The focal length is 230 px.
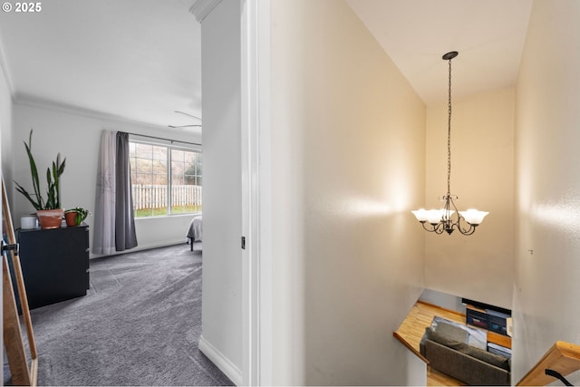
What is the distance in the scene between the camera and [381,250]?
2084 millimetres

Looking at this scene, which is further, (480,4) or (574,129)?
(480,4)

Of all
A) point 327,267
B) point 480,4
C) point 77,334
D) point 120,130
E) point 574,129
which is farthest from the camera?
point 120,130

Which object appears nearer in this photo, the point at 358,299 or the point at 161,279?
the point at 358,299

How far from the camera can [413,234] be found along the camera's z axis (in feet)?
10.1

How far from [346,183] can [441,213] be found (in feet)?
4.68

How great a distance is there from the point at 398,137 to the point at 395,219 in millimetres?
867

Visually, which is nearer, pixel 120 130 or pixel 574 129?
pixel 574 129

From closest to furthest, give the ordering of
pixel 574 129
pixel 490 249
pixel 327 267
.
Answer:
pixel 574 129
pixel 327 267
pixel 490 249

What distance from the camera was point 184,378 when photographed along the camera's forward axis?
60.5 inches

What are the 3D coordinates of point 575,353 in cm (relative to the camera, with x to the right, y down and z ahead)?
(77, 43, 63)

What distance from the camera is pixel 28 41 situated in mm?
2041

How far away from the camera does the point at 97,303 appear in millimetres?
2545

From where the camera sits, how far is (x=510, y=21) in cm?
179

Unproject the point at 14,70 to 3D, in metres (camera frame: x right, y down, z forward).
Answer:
(-2.98, -1.34, 2.53)

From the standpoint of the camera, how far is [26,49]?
2164 millimetres

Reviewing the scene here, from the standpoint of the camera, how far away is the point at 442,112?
3.45m

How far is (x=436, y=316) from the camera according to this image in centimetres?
329

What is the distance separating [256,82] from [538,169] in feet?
5.92

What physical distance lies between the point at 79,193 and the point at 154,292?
96.5 inches

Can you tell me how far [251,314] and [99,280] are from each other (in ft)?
10.6

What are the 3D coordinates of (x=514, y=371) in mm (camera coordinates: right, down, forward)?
(2152, 1704, 2238)

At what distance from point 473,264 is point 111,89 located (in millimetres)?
5422
